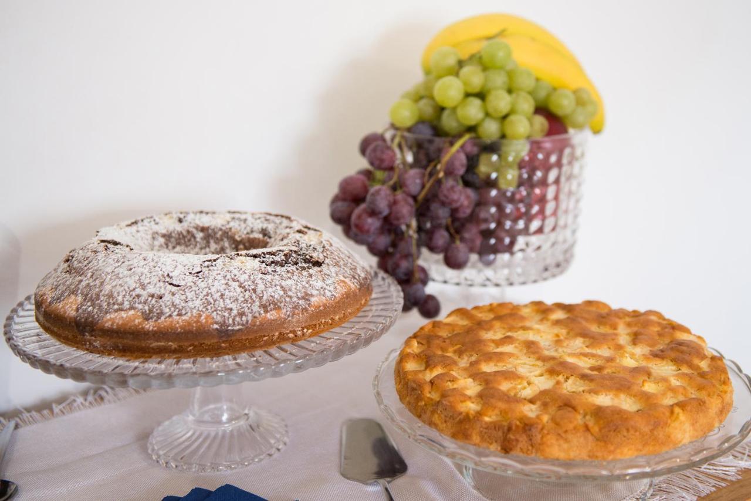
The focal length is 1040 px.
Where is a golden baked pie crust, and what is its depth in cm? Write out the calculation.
Location: (562, 379)
Endpoints: (397, 370), (731, 391)
Size in the image = sqrt((731 - 397)^2 + (391 - 370)^2) = 335 px
Real size: about 23.4 cm
Depth = focal length * real size / size in the image = 1040 * 23.4 / 335 = 72.6 cm
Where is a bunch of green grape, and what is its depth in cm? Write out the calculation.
Location: (488, 97)
Endpoints: (404, 93), (596, 104)
Size in the image = sqrt((596 - 404)^2 + (104 - 93)^2) = 192 px
Real size: about 17.4 cm
Depth = focal length * real size / size in the image = 1040 * 17.4 / 192 = 94.2 cm
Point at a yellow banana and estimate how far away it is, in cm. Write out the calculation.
Location: (523, 50)
Endpoints: (450, 24), (601, 98)
Size in the image = sqrt((601 - 450)^2 + (98 - 24)^2) = 168 px
Real size: about 16.4 cm
Depth = focal length * real size / size in the image = 1040 * 16.4 / 168 = 101.5 cm
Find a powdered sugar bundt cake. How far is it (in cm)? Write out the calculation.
Location: (200, 284)
Endpoints: (34, 299), (368, 272)
Size in the image = sqrt((368 - 34)^2 + (299 - 272)^2) = 335 px
Real size: about 24.4 cm
Depth = focal length * real size / size in the image = 1040 * 24.4 / 335 = 75.7 cm
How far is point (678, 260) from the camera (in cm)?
130.0
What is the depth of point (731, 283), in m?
1.310
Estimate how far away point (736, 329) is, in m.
1.308
